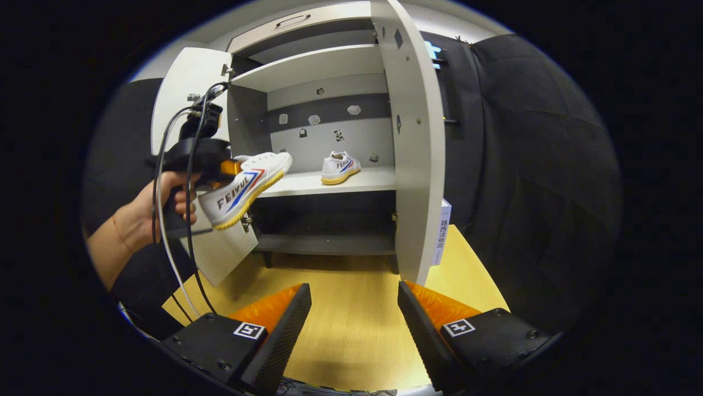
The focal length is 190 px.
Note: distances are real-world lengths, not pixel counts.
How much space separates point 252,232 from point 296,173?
31.7cm

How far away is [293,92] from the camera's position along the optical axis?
1.976 ft

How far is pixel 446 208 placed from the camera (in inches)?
18.93

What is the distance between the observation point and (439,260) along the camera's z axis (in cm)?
53.7

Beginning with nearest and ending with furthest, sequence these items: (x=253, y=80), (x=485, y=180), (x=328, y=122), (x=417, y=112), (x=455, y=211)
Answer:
(x=417, y=112)
(x=253, y=80)
(x=328, y=122)
(x=485, y=180)
(x=455, y=211)

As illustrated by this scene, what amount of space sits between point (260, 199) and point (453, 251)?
2.496ft

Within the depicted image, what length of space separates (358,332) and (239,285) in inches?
18.25

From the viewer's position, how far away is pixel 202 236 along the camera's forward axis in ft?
1.065

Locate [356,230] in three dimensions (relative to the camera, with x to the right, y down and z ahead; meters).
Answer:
(0.017, 0.125, 0.611)

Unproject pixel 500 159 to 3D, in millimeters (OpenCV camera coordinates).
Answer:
(782, -239, 702)

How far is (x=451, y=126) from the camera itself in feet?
2.605

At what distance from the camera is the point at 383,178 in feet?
1.616

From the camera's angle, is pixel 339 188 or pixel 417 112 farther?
pixel 339 188

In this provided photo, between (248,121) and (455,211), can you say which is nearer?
(248,121)

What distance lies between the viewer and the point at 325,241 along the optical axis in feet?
1.836

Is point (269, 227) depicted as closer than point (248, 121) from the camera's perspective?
No

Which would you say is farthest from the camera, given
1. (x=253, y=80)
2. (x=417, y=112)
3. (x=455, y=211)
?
(x=455, y=211)

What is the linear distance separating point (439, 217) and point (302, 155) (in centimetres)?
63.9

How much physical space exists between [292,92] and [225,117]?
1.080 feet

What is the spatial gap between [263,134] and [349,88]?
0.393 m

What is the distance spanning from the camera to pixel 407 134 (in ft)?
0.816

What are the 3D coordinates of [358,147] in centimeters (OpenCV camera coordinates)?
(2.7, -21.5, 66.8)

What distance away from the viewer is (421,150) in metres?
0.190
